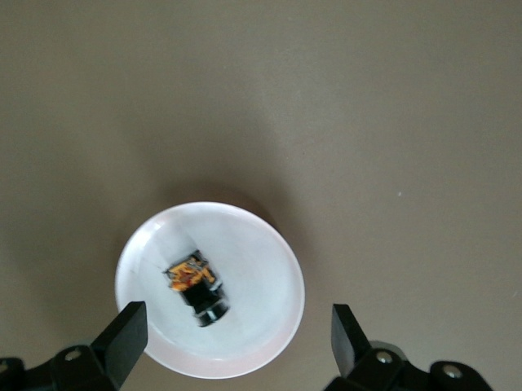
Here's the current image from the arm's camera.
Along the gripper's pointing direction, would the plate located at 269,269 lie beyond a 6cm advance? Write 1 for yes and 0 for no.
1
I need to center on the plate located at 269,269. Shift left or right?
right
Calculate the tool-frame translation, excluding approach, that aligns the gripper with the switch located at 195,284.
left: 5.0cm, down: 3.6cm
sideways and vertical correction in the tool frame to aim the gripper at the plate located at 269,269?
right: 1.8cm, down: 2.7cm
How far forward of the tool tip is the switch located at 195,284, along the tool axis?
12.3cm
